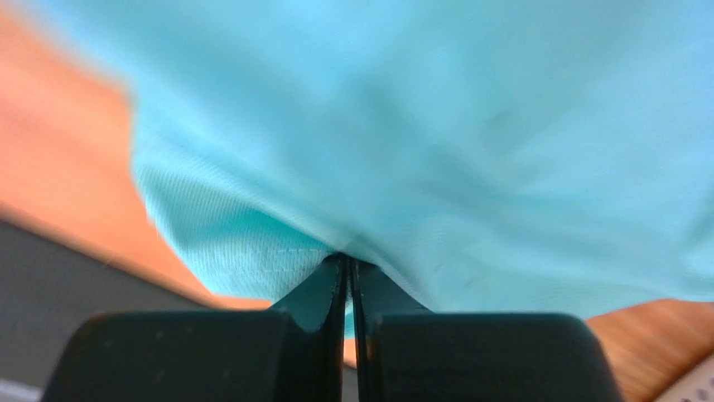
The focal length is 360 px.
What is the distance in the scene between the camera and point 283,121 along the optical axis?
0.116 metres

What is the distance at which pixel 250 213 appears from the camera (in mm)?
132

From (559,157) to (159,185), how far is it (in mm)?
141

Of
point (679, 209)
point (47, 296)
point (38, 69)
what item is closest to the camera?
point (38, 69)

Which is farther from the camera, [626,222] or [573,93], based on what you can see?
[626,222]

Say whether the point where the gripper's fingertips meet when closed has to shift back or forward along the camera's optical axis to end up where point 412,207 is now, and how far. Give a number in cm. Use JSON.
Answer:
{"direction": "back", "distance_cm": 1.9}

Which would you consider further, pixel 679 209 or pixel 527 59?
pixel 679 209

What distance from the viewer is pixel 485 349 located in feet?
0.101

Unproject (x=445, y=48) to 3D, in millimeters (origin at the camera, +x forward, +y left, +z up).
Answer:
(106, -28, 45)

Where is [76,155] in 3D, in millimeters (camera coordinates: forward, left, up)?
(124, 96, 15)

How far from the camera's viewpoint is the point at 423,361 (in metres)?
0.030

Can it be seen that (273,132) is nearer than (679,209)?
Yes

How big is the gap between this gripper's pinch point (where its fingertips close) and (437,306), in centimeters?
4.7

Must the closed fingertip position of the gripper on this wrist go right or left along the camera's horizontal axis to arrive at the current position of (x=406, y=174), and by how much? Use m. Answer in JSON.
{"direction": "right", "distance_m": 0.020}

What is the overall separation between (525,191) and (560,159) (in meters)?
0.016

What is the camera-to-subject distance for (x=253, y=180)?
123 mm

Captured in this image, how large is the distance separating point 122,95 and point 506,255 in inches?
5.90

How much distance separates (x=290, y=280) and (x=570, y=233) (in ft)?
0.367

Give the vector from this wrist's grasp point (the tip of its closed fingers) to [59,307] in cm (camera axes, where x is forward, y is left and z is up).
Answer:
(1.5, 13.5, -3.3)

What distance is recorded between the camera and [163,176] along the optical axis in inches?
4.90

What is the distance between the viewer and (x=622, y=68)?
109 mm

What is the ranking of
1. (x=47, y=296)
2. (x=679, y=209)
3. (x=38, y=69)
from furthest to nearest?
1. (x=47, y=296)
2. (x=679, y=209)
3. (x=38, y=69)

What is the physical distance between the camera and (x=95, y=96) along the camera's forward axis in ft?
0.369

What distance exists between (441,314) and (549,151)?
112mm

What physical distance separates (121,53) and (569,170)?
151 mm

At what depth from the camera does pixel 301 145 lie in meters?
0.120

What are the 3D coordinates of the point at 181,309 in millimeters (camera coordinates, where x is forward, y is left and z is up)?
(170, 81, -52)
